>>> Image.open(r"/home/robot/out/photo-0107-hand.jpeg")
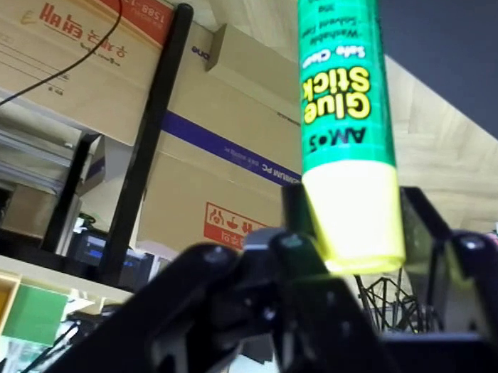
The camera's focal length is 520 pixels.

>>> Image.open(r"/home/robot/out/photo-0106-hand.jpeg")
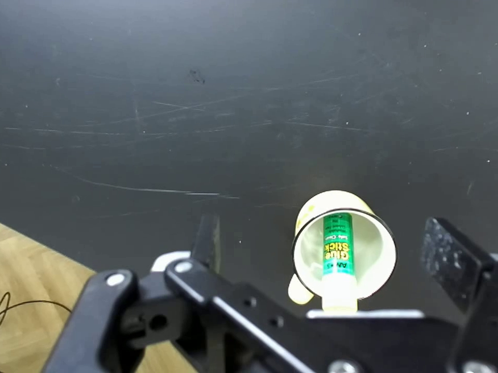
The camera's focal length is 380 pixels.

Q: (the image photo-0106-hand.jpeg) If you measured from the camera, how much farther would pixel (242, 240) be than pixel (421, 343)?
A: 1.2 ft
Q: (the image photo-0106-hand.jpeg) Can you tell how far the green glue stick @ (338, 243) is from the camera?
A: 1.2 ft
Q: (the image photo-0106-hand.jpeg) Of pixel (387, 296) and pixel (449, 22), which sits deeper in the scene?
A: pixel (387, 296)
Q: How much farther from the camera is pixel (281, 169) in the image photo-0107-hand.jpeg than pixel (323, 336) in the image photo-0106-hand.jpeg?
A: 4.7 ft
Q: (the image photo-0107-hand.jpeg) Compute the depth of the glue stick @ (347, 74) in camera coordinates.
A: 0.5 ft
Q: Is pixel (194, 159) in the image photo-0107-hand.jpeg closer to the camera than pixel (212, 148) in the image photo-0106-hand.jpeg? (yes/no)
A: no
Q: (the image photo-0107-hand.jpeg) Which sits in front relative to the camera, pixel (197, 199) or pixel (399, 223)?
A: pixel (399, 223)
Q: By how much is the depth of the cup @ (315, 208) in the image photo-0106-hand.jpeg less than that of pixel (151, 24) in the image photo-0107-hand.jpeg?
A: 3.2 ft
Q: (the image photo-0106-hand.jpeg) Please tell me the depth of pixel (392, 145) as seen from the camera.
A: 1.3 ft
